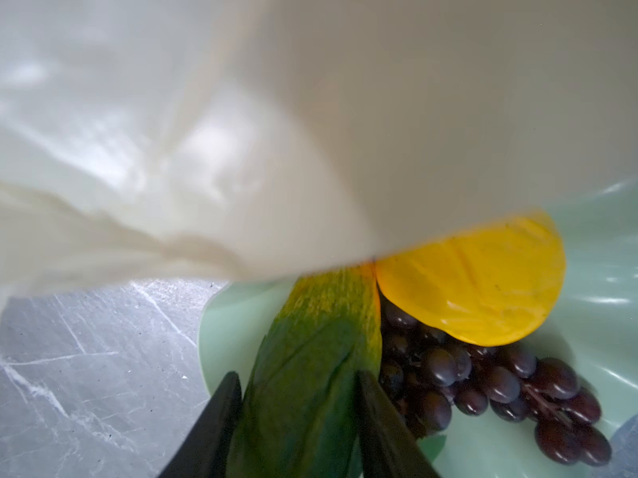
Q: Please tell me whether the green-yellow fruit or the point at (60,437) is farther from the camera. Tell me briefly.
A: The point at (60,437), by depth.
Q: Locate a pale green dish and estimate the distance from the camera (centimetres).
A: (613,298), 15.1 cm
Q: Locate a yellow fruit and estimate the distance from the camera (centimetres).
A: (476,290), 10.6 cm
